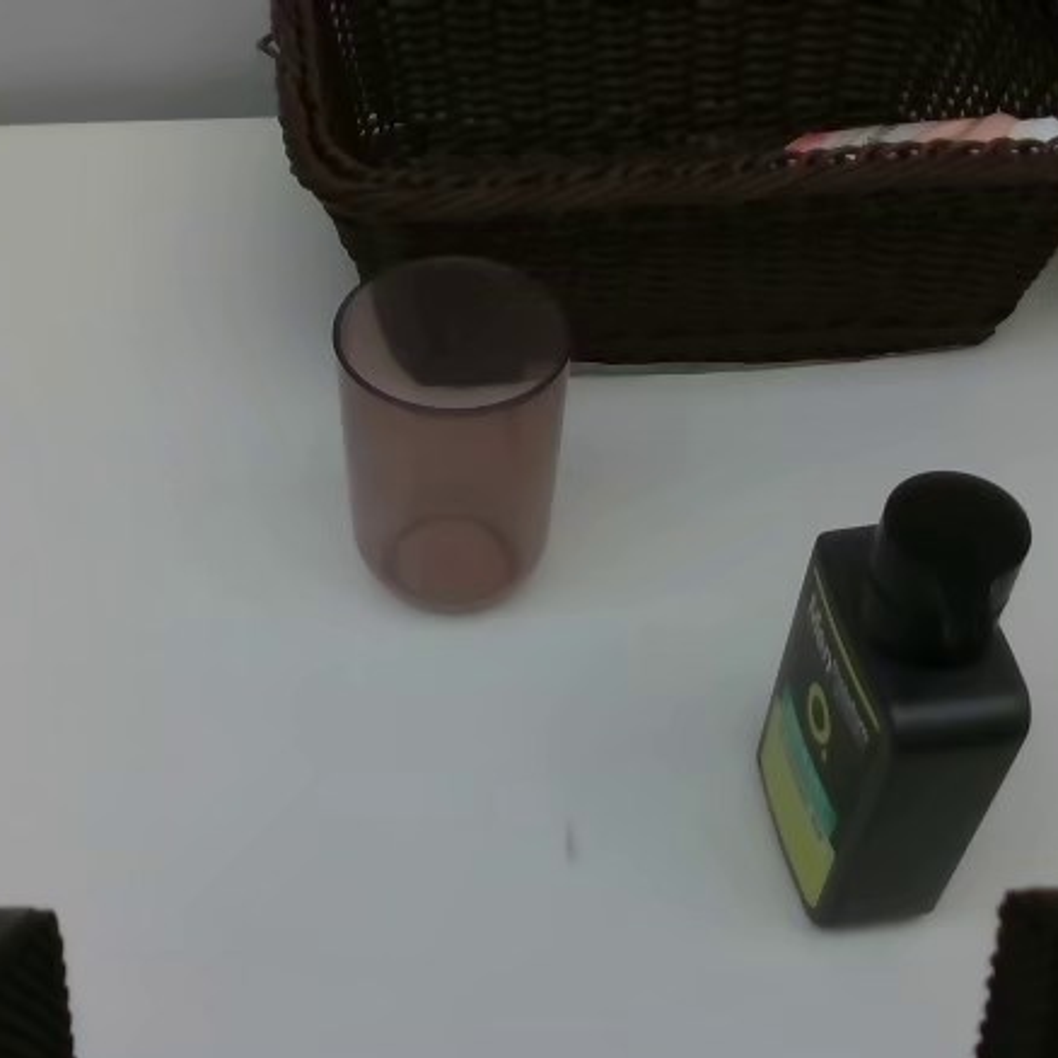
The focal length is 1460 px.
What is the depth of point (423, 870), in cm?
41.4
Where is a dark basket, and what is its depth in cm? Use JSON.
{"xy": [583, 143], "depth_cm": 62.6}
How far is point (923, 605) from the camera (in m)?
0.322
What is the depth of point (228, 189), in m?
0.612
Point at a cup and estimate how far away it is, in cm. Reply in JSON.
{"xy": [450, 344], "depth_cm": 43.8}
